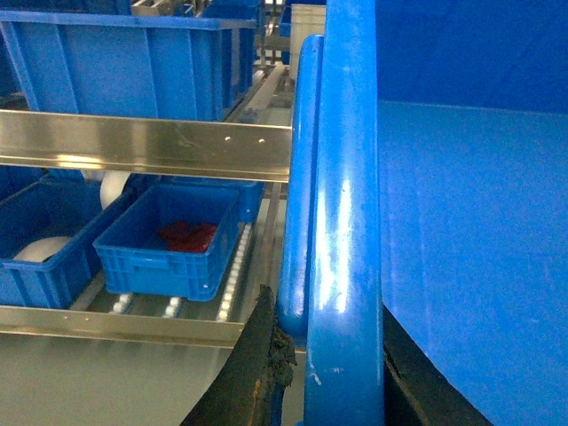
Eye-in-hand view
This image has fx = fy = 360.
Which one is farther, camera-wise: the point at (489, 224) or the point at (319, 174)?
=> the point at (489, 224)
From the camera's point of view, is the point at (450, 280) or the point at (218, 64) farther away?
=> the point at (218, 64)
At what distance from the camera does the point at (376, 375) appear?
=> 6.7 cm
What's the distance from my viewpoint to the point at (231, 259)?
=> 127.4 cm
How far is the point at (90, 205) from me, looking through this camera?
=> 130.8 cm
